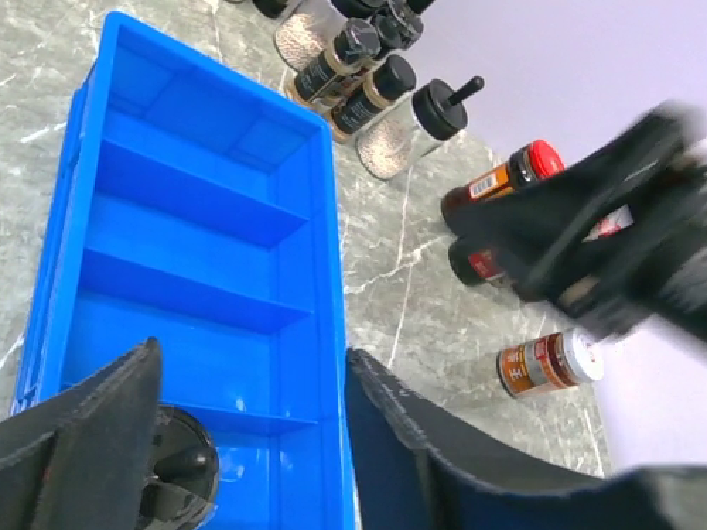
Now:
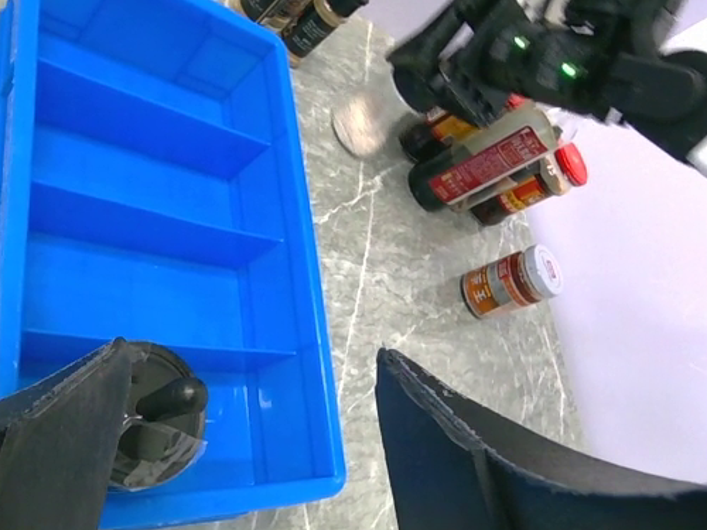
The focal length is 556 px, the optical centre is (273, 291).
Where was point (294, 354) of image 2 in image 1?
[316, 423]
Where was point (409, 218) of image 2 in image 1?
[447, 291]
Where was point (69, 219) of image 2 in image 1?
[116, 281]
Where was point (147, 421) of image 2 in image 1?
[163, 482]
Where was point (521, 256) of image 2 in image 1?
[559, 337]
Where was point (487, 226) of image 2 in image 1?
[529, 303]
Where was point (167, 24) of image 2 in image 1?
[222, 107]
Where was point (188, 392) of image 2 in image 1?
[200, 460]
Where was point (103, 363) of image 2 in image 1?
on the gripper
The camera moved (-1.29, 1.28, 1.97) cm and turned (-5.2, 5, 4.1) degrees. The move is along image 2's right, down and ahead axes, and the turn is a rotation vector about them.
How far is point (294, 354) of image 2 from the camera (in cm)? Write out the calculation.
Same point in image 1: (316, 423)
Lens distortion: small
With the camera's turn undone = (316, 423) rotated by (5.2, -5, -4.1) degrees = (274, 369)
Disparity in x = 274 - 294 = -20 px
Pixels from centre = 274 - 273 = 1 px
Depth = (focal length * move right - pixels from centre * move ahead) / disparity = (556 * (-1.29) - 1 * 1.97) / (-20) = (-717.24 - 1.97) / (-20) = -719.21 / (-20) = 36.0 cm
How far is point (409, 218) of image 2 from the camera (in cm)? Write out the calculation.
Same point in image 1: (447, 291)
Lens distortion: small
With the camera's turn undone = (447, 291) rotated by (5.2, -5, -4.1) degrees = (394, 230)
Disparity in x = 394 - 409 = -15 px
Pixels from centre = 394 - 273 = 121 px
Depth = (focal length * move right - pixels from centre * move ahead) / disparity = (556 * (-1.29) - 121 * 1.97) / (-15) = (-717.24 - 238.37) / (-15) = -955.61 / (-15) = 63.7 cm
